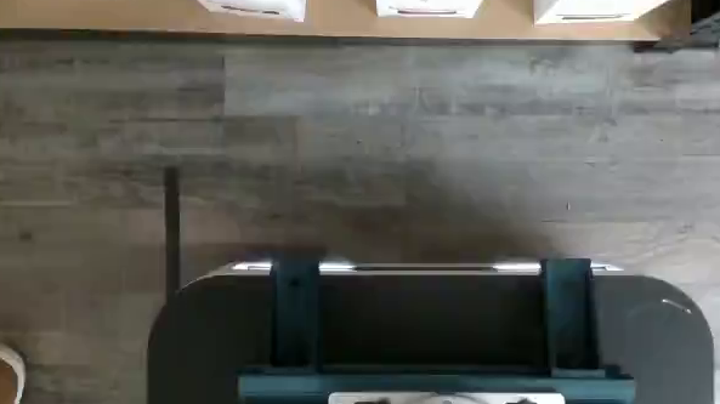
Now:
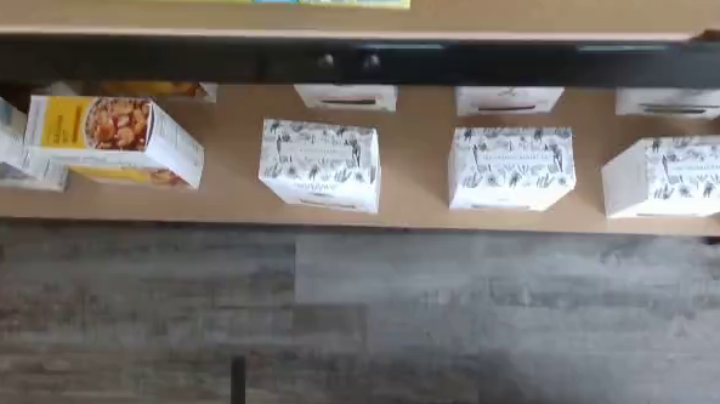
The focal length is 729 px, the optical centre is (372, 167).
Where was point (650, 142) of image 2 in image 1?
out of view
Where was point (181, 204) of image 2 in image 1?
[98, 12]
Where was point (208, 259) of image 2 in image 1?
[134, 71]
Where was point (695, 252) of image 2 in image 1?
[622, 60]
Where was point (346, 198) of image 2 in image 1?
[266, 1]
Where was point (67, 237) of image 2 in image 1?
out of view
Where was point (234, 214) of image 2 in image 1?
[156, 22]
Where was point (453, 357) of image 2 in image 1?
[382, 165]
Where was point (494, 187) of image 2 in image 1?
out of view
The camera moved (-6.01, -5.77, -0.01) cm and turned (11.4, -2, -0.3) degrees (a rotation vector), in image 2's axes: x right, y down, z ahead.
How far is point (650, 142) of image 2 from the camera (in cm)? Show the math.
Match in image 1: out of view, so can't triangulate
Estimated depth ≈ 75.5 cm
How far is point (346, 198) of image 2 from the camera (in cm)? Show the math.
Match in image 1: (266, 1)
Lens distortion: small
Corrected for the turn = (266, 1) rotated by (-11.4, 2, 0.3) degrees = (295, 149)
Parallax in x = 295 - 346 = -51 px
Pixels from centre = 295 - 372 = -77 px
Depth = (focal length × move right - pixels from centre × move ahead) / parallax = (729 × (-6.01) - (-77) × (-0.01)) / (-51) = (-4381.29 - 0.77) / (-51) = -4382.06 / (-51) = 85.9 cm
